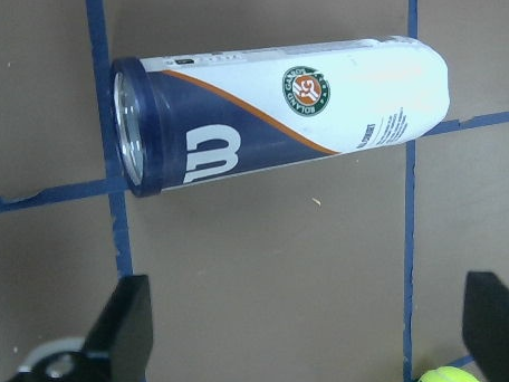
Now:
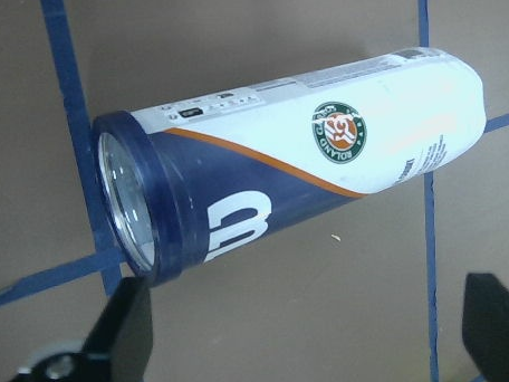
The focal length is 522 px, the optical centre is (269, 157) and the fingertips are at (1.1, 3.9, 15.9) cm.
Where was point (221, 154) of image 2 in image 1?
[202, 93]
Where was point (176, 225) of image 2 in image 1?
[160, 144]
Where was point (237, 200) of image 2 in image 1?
[211, 131]
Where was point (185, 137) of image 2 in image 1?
[176, 78]
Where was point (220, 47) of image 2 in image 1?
[225, 22]
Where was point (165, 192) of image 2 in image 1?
[154, 117]
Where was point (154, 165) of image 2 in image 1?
[148, 96]
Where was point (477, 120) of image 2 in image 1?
[441, 102]
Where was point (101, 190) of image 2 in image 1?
[114, 125]
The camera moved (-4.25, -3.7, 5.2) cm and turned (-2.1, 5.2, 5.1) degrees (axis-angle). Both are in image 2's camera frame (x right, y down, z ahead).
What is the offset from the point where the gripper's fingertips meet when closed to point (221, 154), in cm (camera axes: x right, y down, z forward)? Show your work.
Match in image 1: (202, 93)
Lens distortion: small
Corrected for the turn = (202, 93) rotated by (2.1, -5.2, -5.1) degrees = (146, 81)
Shift in x = 146 - 221 = -75 px
Pixels from centre = 146 - 269 = -123 px
Depth = (focal length × move right - pixels from centre × move ahead) / shift = (522 × (-4.25) - (-123) × 5.2) / (-75) = (-2218.5 - (-639.6)) / (-75) = -1578.9 / (-75) = 21.1 cm
Right of the camera = (x - centre x) × depth / focal length = (221 - 269) × 21.1 / 522 = -1.9 cm
Down from the camera = (y - centre y) × depth / focal length = (154 - 157) × 21.1 / 522 = -0.1 cm
From the fingertips = (right, down, depth) - fingertips = (-1.9, -0.1, 21.1) - (1.1, 3.9, 15.9) = (-3.0, -4.0, 5.2) cm
Between the fingers? no
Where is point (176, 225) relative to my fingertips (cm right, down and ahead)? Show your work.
Match in image 1: (160, 144)
Lens distortion: small
Corrected for the turn = (160, 144) rotated by (2.1, -5.2, -5.1) degrees = (108, 136)
Shift in y = 136 - 225 = -89 px
Pixels from centre = 136 - 157 = -21 px
Depth = (focal length × move down - pixels from centre × move ahead) / shift = (522 × (-3.7) - (-21) × 5.2) / (-89) = (-1931.4 - (-109.2)) / (-89) = -1822.2 / (-89) = 20.5 cm
Right of the camera = (x - centre x) × depth / focal length = (176 - 269) × 20.5 / 522 = -3.7 cm
Down from the camera = (y - centre y) × depth / focal length = (225 - 157) × 20.5 / 522 = 2.7 cm
From the fingertips = (right, down, depth) - fingertips = (-3.7, 2.7, 20.5) - (1.1, 3.9, 15.9) = (-4.8, -1.2, 4.6) cm
Between the fingers? no
